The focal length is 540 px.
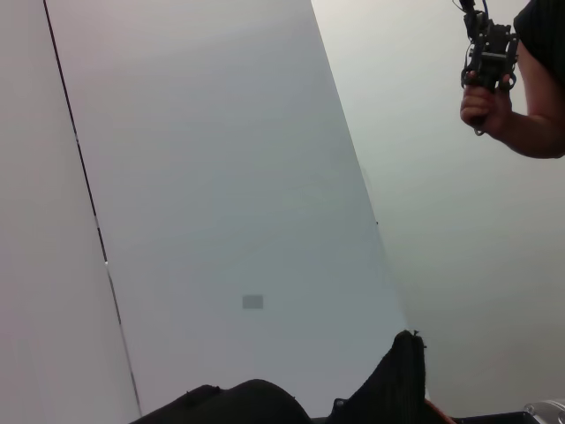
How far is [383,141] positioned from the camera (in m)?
1.58

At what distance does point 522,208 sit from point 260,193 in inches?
35.99

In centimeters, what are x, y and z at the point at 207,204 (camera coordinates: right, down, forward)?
(-10.2, -1.5, 79.6)

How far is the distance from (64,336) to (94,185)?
249 mm

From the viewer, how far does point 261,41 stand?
0.84 m

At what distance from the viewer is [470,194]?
4.817 ft

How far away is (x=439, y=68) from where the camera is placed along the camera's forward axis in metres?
1.53

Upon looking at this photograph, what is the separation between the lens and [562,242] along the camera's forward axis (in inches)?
54.98

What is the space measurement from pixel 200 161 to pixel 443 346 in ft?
3.15

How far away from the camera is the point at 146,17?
84.5cm

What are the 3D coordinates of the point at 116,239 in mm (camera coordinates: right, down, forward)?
(-232, 37, 780)

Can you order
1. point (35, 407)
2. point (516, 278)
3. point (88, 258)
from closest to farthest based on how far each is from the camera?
point (35, 407)
point (88, 258)
point (516, 278)

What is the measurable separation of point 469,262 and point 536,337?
244 mm

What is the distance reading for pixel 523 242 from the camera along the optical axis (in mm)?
1415

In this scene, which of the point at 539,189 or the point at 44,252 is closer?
the point at 44,252

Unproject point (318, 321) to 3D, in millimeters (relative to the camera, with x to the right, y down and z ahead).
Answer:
(59, 153, 770)

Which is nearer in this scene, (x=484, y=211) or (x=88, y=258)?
(x=88, y=258)

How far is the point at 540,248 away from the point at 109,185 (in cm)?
111.9

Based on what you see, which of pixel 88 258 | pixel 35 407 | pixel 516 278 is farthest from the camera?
pixel 516 278

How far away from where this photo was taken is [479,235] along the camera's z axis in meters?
1.45

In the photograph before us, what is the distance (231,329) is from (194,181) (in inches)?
8.79

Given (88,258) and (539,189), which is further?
(539,189)

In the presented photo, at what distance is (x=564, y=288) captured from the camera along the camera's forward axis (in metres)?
1.38
